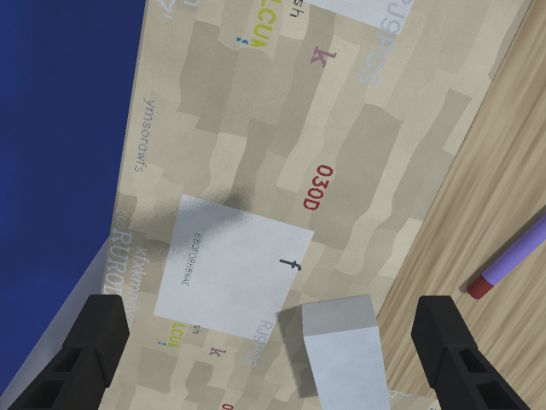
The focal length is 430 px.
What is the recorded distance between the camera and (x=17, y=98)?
1.09 m

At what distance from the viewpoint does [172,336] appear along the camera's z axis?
0.30 meters

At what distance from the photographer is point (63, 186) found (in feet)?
3.97

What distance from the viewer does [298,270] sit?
0.27m

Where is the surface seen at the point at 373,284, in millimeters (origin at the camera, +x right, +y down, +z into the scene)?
(63, 50, 269)

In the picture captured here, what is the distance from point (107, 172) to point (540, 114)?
3.728 feet

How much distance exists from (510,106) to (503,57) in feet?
0.08

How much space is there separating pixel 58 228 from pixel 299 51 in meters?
1.27

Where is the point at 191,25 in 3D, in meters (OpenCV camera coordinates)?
(-0.038, -0.084, 0.199)

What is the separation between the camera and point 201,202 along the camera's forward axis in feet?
0.80

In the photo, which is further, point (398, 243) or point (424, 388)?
point (424, 388)

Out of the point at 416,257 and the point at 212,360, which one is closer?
the point at 416,257

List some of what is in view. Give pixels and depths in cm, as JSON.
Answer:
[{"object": "block", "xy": [345, 354], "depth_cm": 25.9}]

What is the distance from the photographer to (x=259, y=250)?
10.21 inches

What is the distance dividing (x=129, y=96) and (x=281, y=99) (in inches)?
38.04

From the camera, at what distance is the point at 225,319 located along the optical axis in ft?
0.94

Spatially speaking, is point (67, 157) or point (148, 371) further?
point (67, 157)

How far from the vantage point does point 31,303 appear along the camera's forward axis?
1.42 m
